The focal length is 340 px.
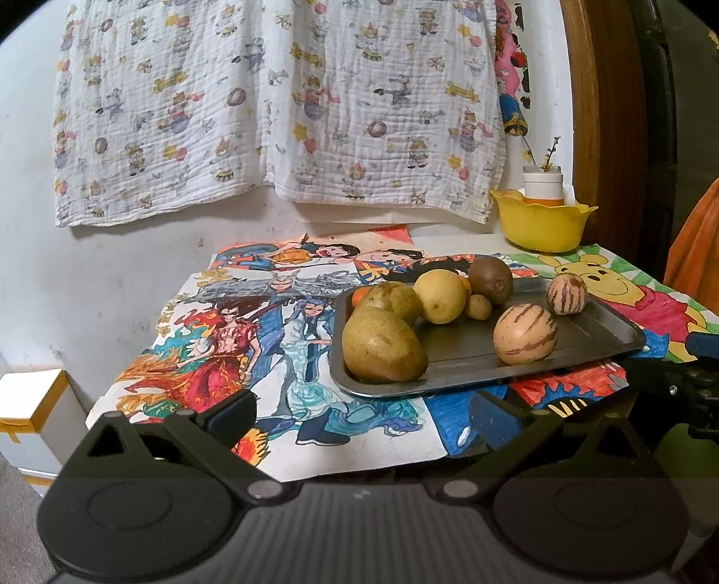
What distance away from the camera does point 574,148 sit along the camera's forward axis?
567mm

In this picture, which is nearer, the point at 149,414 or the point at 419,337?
the point at 149,414

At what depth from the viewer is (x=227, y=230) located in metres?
0.61

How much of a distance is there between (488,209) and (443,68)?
0.31 m

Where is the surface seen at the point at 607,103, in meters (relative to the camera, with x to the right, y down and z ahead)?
(0.520, -0.442, 0.454)

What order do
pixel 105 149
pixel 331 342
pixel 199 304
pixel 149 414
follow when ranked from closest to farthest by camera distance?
pixel 149 414, pixel 331 342, pixel 199 304, pixel 105 149

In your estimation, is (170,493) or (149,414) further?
(149,414)

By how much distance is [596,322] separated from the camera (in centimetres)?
30.9

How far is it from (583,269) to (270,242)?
59.3 centimetres

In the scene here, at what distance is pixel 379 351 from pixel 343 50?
567 millimetres

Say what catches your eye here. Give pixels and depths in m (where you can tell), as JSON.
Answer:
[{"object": "white box", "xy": [32, 404]}, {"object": "yellow bowl", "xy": [541, 225], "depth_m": 0.521}, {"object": "small kiwi", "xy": [478, 307], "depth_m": 0.332}, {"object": "brown kiwi", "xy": [490, 274], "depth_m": 0.346}, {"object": "printed cloth", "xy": [269, 112], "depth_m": 0.496}, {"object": "yellow lemon", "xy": [439, 297], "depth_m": 0.312}]

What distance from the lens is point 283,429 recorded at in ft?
0.68

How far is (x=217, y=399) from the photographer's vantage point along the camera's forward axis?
0.24 m

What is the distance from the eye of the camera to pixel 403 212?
64.0 centimetres

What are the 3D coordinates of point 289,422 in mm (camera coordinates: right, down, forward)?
(-49, 75, 213)

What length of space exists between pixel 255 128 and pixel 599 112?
0.69m

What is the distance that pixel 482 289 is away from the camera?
1.150 feet

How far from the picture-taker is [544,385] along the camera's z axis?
0.761ft
